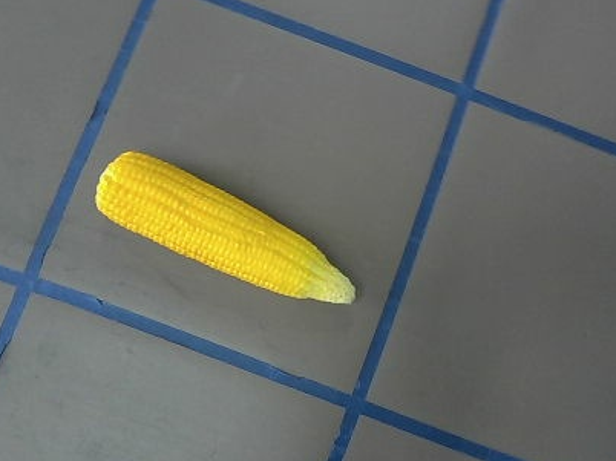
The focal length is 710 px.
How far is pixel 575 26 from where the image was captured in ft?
1.637

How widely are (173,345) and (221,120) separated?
15.4 centimetres

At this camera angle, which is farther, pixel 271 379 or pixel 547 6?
pixel 547 6

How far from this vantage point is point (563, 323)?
0.479 meters

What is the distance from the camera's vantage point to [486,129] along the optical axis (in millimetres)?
489

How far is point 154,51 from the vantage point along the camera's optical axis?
486 millimetres

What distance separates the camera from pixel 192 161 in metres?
0.481

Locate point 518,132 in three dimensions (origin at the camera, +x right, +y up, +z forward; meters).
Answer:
(0.147, 0.069, 0.490)

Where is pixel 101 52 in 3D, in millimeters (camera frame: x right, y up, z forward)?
(-139, 120, 484)

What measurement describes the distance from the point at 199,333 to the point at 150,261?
0.189 feet

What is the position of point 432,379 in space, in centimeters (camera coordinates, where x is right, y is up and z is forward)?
(8.4, -10.0, 47.2)

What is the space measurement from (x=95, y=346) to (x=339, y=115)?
0.223 m

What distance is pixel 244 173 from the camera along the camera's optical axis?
18.94 inches

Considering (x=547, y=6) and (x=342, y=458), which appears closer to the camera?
(x=342, y=458)

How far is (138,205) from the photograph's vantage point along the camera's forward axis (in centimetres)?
44.9

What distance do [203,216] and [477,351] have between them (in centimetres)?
20.4

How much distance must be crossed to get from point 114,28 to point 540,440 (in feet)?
1.314

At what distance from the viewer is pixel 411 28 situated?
494 millimetres

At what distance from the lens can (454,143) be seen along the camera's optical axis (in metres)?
0.488

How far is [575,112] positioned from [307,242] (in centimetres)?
21.5
